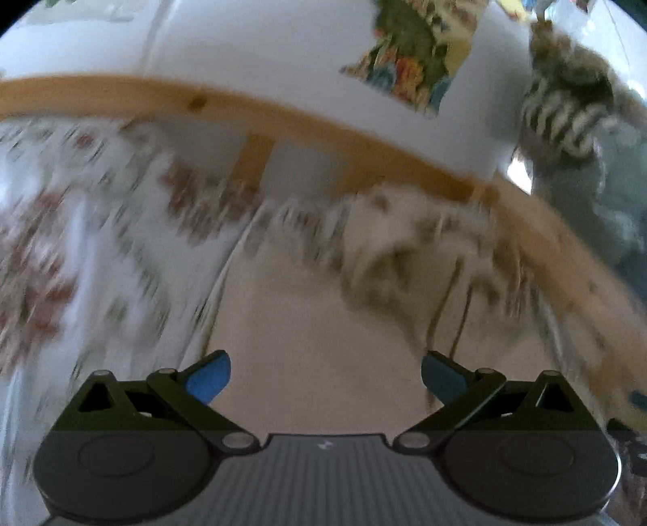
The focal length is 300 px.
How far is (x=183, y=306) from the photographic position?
273 millimetres

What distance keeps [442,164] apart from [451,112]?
0.126 m

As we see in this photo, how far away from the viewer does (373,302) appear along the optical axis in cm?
34.0

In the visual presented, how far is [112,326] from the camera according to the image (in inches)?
8.49

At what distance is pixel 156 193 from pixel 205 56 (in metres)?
0.236

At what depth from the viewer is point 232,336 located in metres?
0.269

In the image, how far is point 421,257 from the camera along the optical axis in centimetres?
32.8

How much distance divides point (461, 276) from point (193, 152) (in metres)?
0.409

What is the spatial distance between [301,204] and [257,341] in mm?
259

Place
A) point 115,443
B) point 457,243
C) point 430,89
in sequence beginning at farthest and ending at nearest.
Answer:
point 430,89, point 457,243, point 115,443

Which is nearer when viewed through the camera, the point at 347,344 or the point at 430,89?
the point at 347,344

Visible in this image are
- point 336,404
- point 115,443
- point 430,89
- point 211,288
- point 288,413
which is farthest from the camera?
point 430,89

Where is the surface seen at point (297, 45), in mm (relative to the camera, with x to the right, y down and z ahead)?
(-47, -378, 375)

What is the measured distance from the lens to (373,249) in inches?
11.84

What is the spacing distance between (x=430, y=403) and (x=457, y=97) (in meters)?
0.601

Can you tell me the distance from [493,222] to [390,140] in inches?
10.20

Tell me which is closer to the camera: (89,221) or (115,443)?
(115,443)

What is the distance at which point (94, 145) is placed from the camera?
25.0 cm

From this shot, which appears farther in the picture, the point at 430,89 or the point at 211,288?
the point at 430,89

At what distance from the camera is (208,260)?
0.319 metres

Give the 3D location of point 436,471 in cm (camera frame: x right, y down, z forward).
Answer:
(2.2, 3.8, 4.8)

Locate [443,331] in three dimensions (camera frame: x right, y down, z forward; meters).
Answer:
(0.148, 0.065, 0.357)

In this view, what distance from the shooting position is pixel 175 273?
0.959 feet
